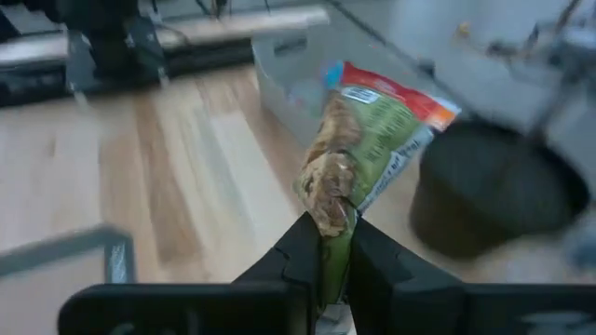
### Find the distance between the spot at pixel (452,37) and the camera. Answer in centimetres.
Approximately 241.7 cm

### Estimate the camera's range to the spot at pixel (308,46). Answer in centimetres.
Approximately 44.4 cm

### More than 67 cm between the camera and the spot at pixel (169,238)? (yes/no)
No

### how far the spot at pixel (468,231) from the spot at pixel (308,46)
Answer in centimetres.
Approximately 33.3 cm

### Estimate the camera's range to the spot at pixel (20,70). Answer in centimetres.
Approximately 41.9 cm

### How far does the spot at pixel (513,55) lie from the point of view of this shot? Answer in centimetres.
Approximately 223.8 cm

